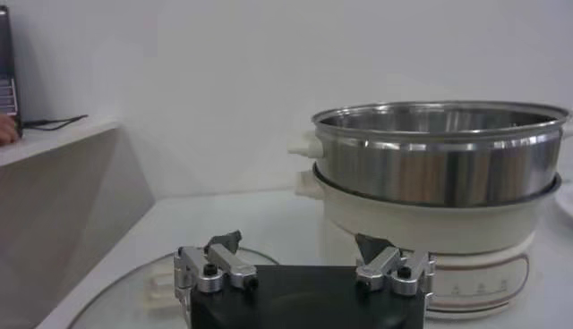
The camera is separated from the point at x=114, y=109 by 0.705 metres.
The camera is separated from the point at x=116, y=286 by 0.452 metres.
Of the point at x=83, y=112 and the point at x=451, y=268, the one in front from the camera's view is the point at x=451, y=268.
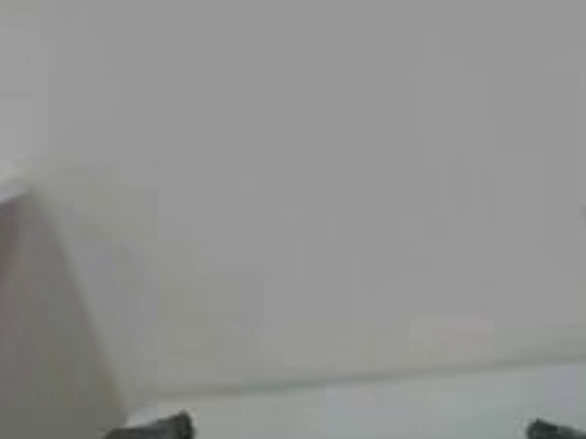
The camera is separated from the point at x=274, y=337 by 0.730 metres.
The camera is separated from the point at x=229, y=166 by 0.711 metres.
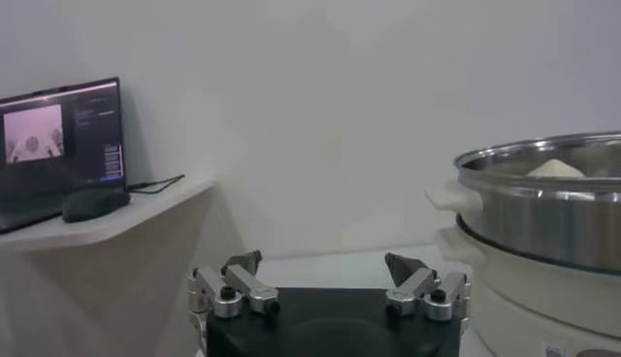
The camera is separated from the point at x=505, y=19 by 0.603 metres.
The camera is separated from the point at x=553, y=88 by 0.607 metres.
